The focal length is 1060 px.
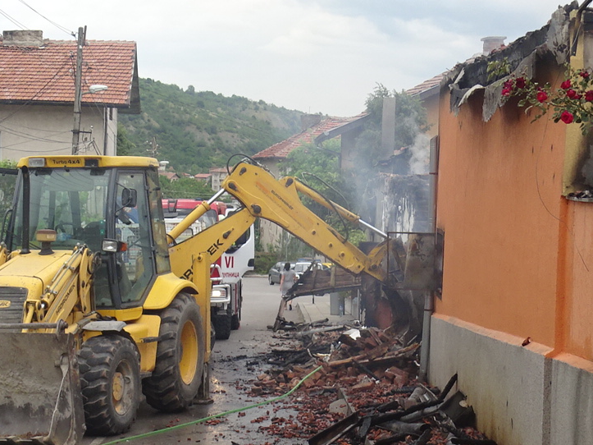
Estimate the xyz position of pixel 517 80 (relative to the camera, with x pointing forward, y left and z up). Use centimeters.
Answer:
(891, -182, 117)

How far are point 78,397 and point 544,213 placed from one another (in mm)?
4653

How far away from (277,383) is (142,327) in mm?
3825

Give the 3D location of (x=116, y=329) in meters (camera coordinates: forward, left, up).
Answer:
(11.13, 1.92, -1.14)

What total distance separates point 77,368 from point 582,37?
5579 mm

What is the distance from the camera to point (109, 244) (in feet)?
39.2

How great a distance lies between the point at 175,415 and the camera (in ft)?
41.8

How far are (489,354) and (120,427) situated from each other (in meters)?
3.87

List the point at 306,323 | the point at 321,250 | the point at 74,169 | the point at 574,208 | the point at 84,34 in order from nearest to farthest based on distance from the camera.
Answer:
the point at 574,208 → the point at 74,169 → the point at 321,250 → the point at 306,323 → the point at 84,34

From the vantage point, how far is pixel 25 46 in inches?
1584

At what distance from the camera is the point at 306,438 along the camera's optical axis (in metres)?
10.9

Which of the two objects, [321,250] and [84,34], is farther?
[84,34]

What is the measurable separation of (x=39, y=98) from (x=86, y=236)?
25.6 m

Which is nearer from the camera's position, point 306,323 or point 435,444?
point 435,444

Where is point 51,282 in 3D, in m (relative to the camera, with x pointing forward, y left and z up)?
(10.94, 2.57, -0.62)

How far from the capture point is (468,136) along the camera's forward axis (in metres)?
12.1

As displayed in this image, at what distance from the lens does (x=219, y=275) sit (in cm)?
2235

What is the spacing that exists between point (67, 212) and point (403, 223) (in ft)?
32.4

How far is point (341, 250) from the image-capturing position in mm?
16054

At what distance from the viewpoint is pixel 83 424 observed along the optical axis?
10278 mm

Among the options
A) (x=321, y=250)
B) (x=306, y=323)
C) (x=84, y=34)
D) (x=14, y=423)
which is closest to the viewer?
(x=14, y=423)

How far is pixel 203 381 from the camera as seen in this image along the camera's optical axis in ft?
44.9
